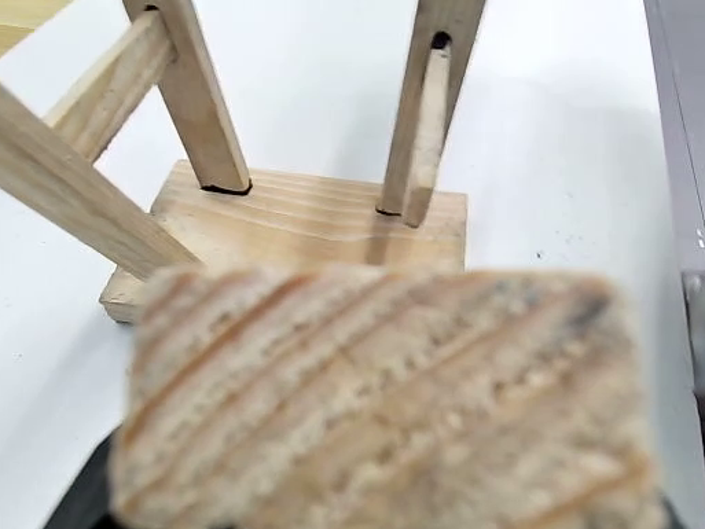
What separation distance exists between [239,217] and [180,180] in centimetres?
6.4

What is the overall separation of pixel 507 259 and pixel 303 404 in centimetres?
30.1

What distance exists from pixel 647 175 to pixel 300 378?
0.426 meters

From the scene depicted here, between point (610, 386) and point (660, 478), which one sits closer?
point (610, 386)

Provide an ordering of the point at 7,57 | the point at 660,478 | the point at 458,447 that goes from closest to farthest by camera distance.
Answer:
the point at 458,447
the point at 660,478
the point at 7,57

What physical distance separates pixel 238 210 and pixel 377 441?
27.8 cm

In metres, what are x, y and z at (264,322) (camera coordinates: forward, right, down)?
(0.060, -0.013, 0.008)

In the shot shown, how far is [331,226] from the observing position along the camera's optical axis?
299 millimetres

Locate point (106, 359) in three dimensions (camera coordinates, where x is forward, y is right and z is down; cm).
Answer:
(28.0, -16.7, 6.4)

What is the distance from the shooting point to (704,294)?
0.280m

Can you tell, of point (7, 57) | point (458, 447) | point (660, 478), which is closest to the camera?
point (458, 447)

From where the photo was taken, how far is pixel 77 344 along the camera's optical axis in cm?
28.6

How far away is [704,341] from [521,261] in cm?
12.4

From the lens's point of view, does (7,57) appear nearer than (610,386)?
No

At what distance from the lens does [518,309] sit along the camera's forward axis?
5.8 cm

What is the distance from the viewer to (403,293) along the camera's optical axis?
6.1 centimetres

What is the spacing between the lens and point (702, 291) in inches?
11.13

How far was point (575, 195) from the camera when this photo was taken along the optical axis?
1.183 feet

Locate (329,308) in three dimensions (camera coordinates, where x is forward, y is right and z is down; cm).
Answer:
(6.0, -0.3, 0.6)

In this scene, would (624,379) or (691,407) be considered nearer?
(624,379)

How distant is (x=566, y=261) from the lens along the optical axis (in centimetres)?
32.3

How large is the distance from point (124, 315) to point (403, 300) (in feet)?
0.912

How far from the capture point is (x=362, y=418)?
0.054 meters
